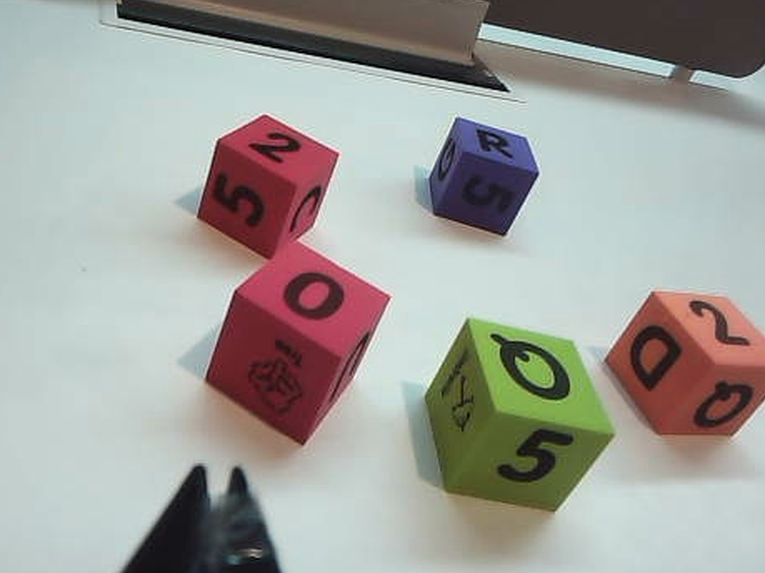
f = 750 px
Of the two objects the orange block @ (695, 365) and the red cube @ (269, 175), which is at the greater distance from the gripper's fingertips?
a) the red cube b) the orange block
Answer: b
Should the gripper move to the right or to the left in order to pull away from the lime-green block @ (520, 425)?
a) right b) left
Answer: b
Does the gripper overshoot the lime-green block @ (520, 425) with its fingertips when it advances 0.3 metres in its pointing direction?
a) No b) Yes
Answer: b
